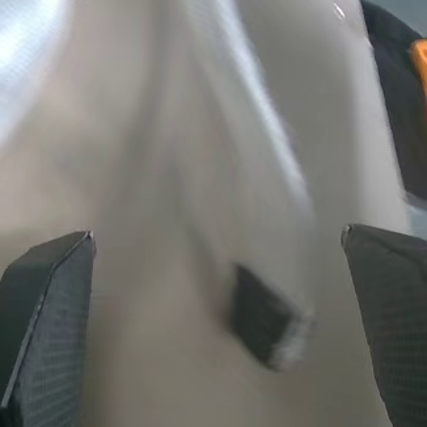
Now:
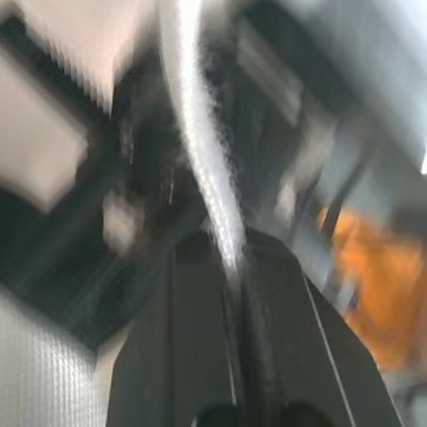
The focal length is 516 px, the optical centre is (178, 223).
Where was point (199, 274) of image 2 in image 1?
moved
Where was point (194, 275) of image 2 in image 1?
moved
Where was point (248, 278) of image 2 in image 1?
moved
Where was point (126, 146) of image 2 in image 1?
out of view
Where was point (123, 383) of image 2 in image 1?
on the gripper
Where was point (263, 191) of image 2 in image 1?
out of view
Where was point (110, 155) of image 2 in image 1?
out of view
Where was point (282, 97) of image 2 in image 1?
out of view
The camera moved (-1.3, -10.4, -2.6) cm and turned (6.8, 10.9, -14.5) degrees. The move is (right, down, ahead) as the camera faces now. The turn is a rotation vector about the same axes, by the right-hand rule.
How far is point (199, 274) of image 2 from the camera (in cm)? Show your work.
In image 1: it moved, so can't triangulate
Depth by eye ≈ 7.0 cm
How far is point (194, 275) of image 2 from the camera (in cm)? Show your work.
In image 1: it moved, so can't triangulate
Depth by eye ≈ 7.0 cm
